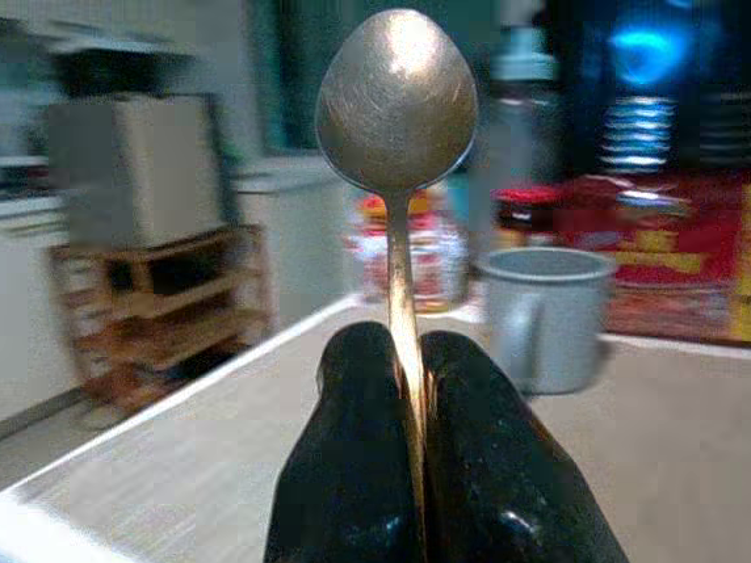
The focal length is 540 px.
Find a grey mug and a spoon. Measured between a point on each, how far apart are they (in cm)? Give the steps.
Grey mug: pixel (545, 316), depth ~ 31.8 cm
Spoon: pixel (395, 99), depth ~ 12.6 cm
Offset in the image plane ~ 11.5 cm
Depth offset = 31.8 - 12.6 = 19.2 cm
Straight-line distance = sqrt(offset in the image plane**2 + depth offset**2) = sqrt(11.5**2 + 19.2**2) = 22.4 cm
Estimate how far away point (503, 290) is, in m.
0.336
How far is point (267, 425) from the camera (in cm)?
30.7
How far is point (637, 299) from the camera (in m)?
0.414
